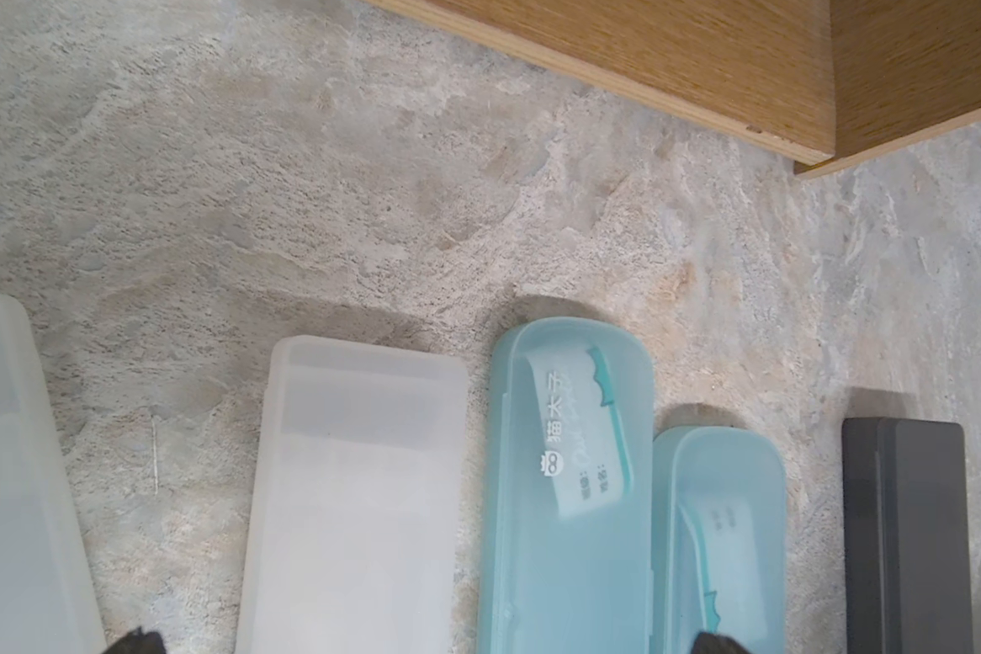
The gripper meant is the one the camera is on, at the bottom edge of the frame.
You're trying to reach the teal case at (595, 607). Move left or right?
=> right
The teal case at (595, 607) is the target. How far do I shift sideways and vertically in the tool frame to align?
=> right 66 millimetres; down 105 millimetres
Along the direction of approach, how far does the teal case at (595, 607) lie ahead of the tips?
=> around 93 millimetres
